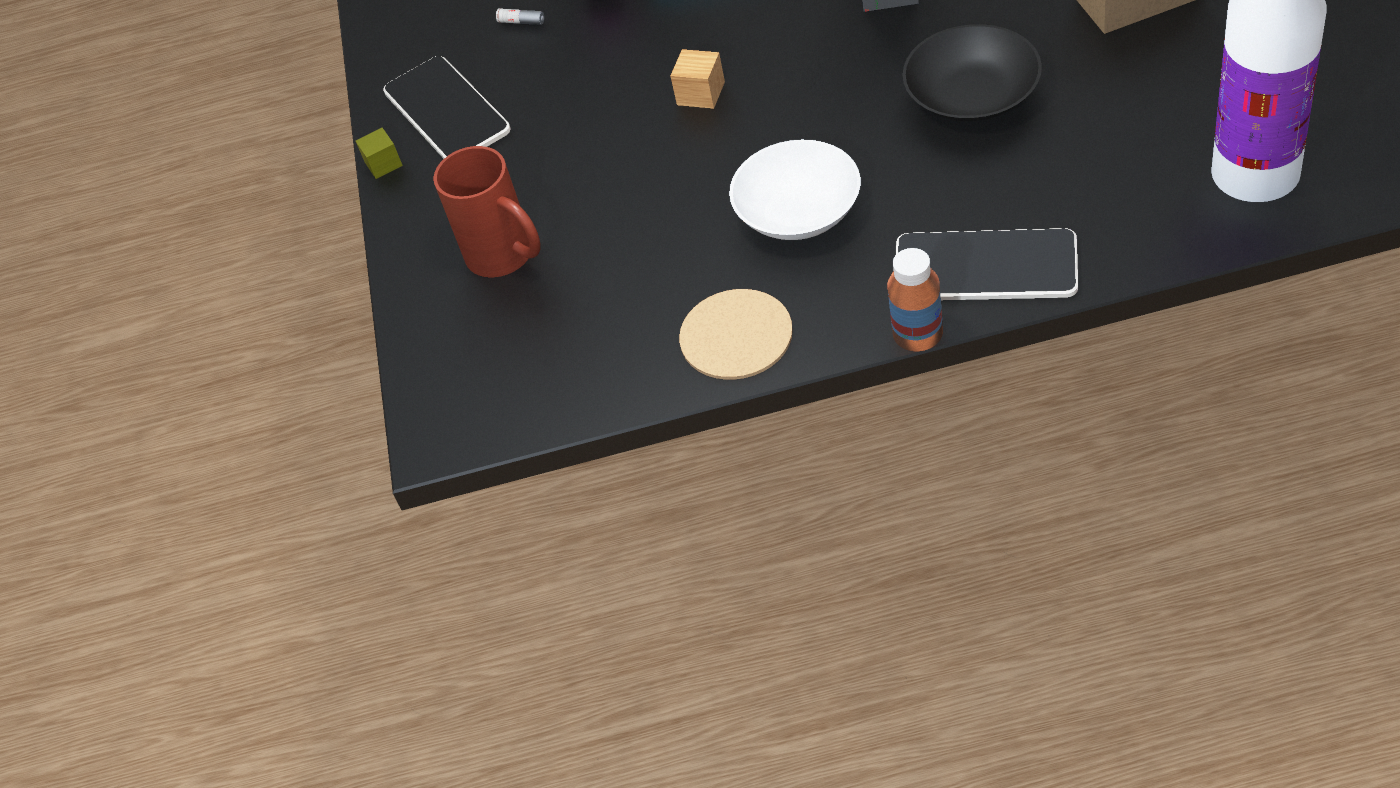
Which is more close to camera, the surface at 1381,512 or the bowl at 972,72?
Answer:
the bowl at 972,72
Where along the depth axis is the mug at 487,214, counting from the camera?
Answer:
155 cm
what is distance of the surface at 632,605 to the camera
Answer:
217 cm
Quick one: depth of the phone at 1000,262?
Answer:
151 cm
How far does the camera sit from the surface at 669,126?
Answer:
170 cm
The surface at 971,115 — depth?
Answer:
164 cm
